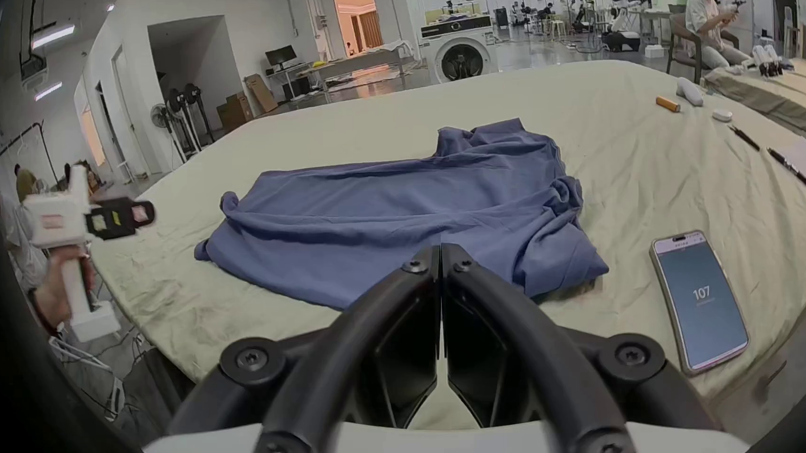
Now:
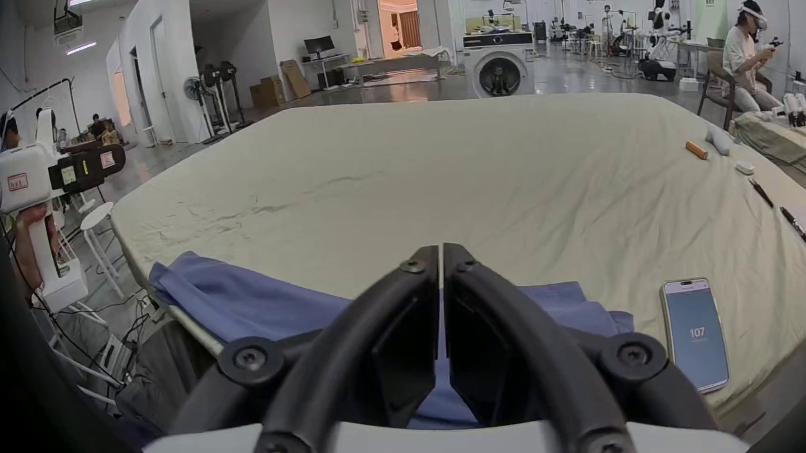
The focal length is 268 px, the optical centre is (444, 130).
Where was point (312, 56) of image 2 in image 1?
[275, 68]
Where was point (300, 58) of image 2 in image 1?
[264, 72]
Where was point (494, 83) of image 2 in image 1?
[458, 71]
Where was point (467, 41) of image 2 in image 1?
[425, 31]
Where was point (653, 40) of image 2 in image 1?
[614, 12]
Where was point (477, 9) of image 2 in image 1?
[436, 2]
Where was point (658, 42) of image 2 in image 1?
[619, 14]
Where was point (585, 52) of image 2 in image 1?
[548, 32]
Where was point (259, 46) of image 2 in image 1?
[221, 64]
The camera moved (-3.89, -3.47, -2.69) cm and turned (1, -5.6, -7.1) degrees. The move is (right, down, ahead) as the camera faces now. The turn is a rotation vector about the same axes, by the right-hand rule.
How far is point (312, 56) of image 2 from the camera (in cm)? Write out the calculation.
In image 1: (275, 68)
Lens distortion: too large to triangulate
Depth ≈ 581.2 cm
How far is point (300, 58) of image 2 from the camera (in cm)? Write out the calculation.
In image 1: (264, 72)
Lens distortion: too large to triangulate
Depth ≈ 565.3 cm
